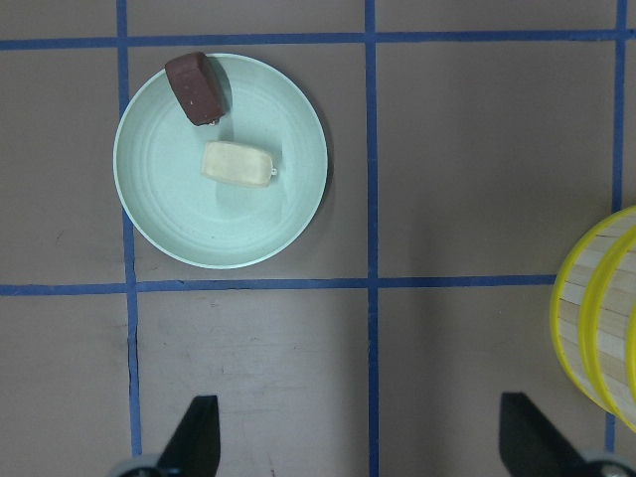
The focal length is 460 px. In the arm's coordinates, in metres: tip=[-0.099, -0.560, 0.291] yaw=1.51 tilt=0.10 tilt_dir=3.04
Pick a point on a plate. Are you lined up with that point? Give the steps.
Plate: pixel (230, 224)
Spot straight below the gripper: (334, 294)
Gap right in the image ≈ -0.102 m
Gap up in the image ≈ 0.073 m
Image right, in the arm's axes = (cos(yaw), sin(yaw)) = (cos(1.51), sin(1.51)) = (0.061, 0.998)
Image up, in the arm's axes = (-sin(yaw), cos(yaw)) = (-0.998, 0.061)
Move = gap right * image right + gap up * image up = -0.102 * (0.061, 0.998) + 0.073 * (-0.998, 0.061) = (-0.079, -0.097) m
Target = tip + move = (-0.099, -0.560) + (-0.079, -0.097) = (-0.178, -0.657) m
Length of the move = sqrt((-0.079)^2 + (-0.097)^2) = 0.125 m
Lined up (within 0.02 m)? 0.125 >= 0.02, so no
